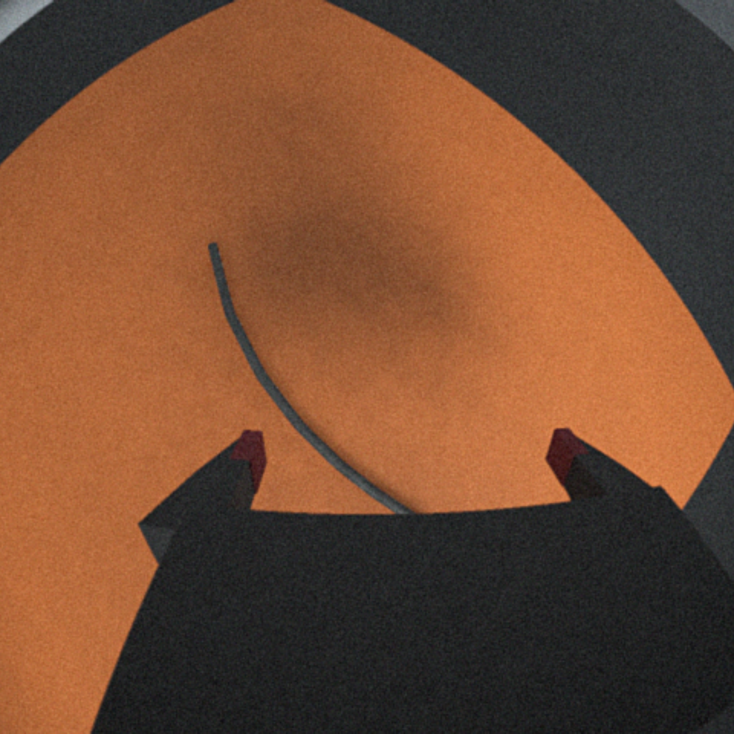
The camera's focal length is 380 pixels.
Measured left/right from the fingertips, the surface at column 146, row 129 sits 7 in to the left.
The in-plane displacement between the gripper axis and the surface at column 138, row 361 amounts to 6 in to the left and 0 in up.
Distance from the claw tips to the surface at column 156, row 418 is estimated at 6 in.
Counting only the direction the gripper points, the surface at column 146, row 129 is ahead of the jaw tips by 7 in.
